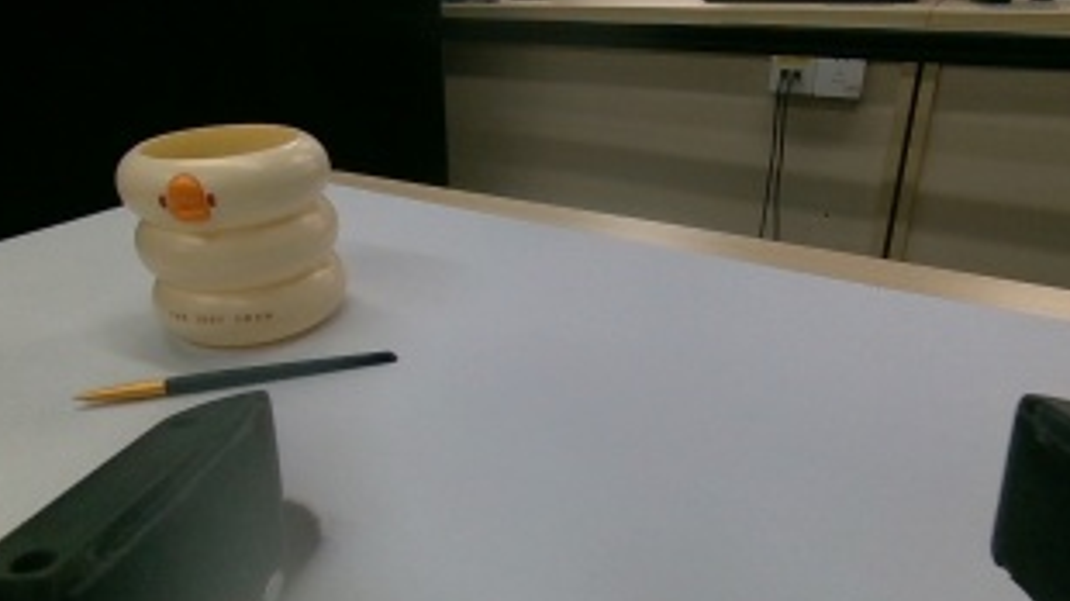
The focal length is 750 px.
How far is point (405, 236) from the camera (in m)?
0.545
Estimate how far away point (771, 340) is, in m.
0.390
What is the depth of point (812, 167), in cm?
150.6
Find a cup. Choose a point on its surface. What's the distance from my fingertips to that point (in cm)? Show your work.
Where the fingertips would meet: pixel (628, 412), depth ≈ 11.2 cm
Cup: pixel (222, 184), depth ≈ 35.0 cm
Forward = object depth - fingertip depth = 35.0 - 11.2 = 23.8 cm
Right of the fingertips ≈ -17.1 cm
Down from the fingertips ≈ -9.2 cm
Straight-line distance = √(forward² + right² + down²) = √(23.8² + (-17.1)² + (-9.2)²) = 30.7 cm
